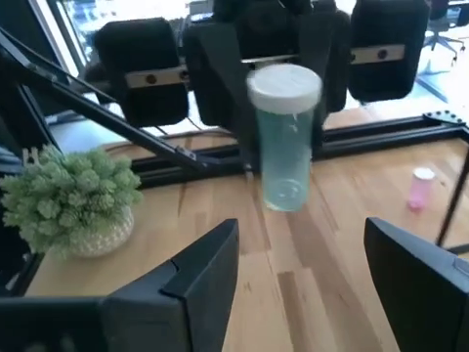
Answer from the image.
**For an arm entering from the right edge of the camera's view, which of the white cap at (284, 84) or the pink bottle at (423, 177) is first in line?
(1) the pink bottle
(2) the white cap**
1

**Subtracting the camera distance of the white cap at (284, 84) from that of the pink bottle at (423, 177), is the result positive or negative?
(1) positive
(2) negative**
1

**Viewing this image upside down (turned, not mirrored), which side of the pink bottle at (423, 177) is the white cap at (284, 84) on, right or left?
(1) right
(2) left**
1

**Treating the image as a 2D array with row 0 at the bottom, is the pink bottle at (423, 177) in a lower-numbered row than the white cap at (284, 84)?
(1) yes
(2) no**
1

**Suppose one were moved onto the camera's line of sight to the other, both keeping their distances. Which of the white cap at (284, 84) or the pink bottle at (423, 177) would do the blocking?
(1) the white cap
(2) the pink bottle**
1

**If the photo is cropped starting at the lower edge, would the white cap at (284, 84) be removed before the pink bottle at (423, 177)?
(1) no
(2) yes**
1

